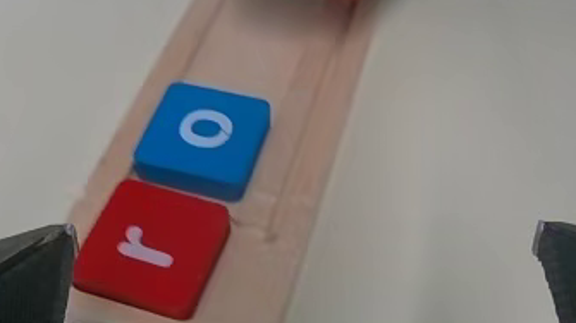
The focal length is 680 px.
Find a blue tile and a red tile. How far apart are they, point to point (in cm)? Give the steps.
Blue tile: at (205, 134), depth: about 19.0 cm
Red tile: at (155, 243), depth: about 17.2 cm
Difference in the image plane: about 3.1 cm
Depth difference = 19.0 - 17.2 = 1.8 cm
Total distance = sqrt(difference in the image plane^2 + depth difference^2) = sqrt(3.1^2 + 1.8^2) = 3.6 cm
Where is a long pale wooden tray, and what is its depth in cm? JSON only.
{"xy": [262, 36], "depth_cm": 22.5}
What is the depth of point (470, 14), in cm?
22.8
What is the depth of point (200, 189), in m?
0.186
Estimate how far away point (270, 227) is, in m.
0.182
